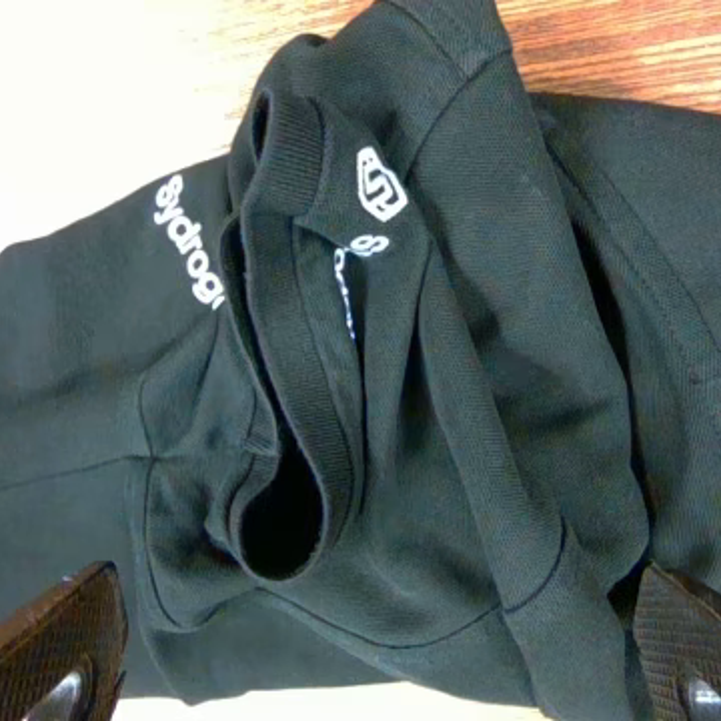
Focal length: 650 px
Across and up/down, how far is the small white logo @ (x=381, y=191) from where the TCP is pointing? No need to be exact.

0 cm to the left, then 4 cm up

